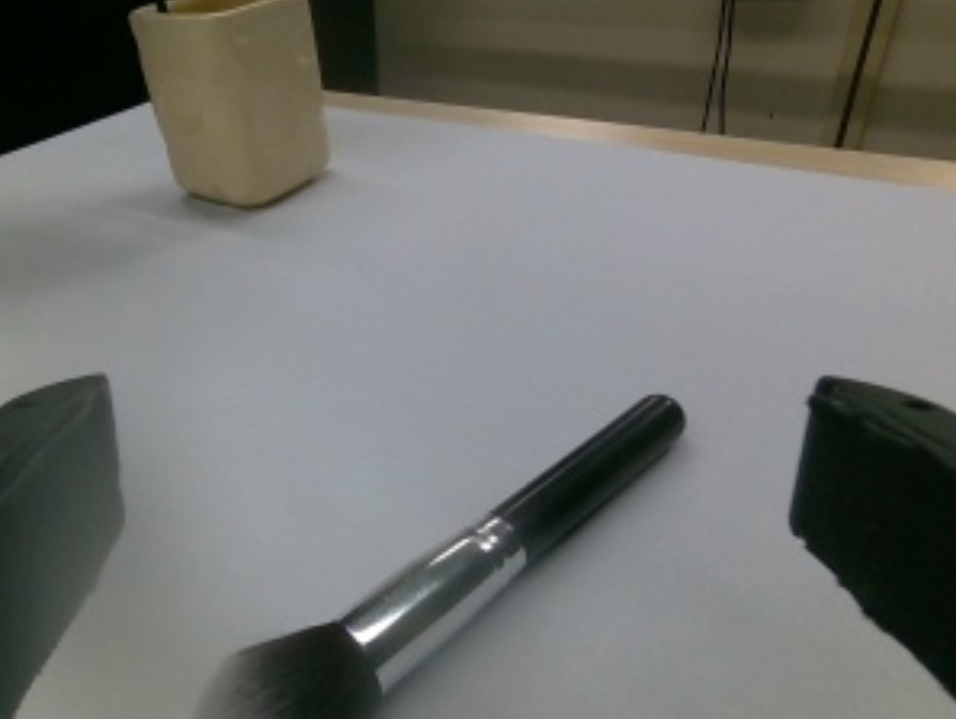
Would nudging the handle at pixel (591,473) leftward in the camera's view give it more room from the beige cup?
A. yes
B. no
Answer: B
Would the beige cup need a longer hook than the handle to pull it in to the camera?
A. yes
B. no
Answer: A
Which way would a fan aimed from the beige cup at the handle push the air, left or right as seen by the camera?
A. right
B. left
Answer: A
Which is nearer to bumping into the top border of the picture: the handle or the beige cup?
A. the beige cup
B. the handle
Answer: A
